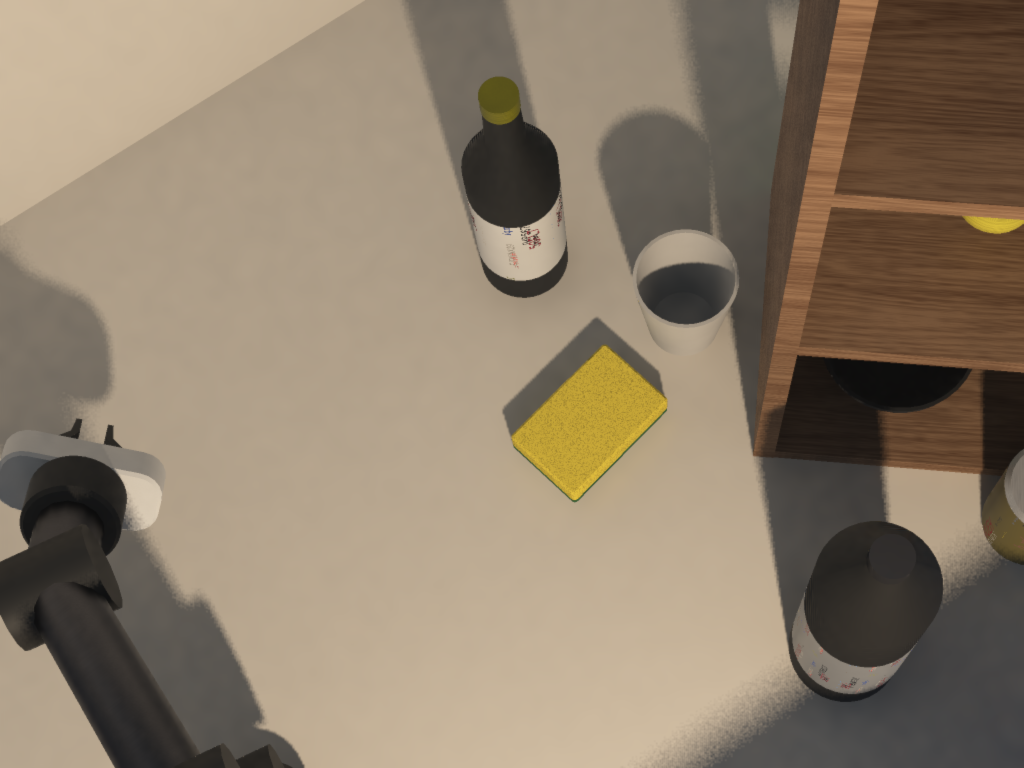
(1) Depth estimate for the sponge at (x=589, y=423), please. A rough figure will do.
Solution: Its depth is about 152 cm.
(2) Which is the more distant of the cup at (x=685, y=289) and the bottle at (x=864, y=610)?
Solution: The cup.
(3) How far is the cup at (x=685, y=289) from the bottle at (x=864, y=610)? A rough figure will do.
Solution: Estimated: 43 cm.
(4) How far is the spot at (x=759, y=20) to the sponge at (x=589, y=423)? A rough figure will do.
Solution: roughly 42 cm
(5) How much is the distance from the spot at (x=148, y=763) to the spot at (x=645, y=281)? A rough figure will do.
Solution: That's roughly 60 cm.
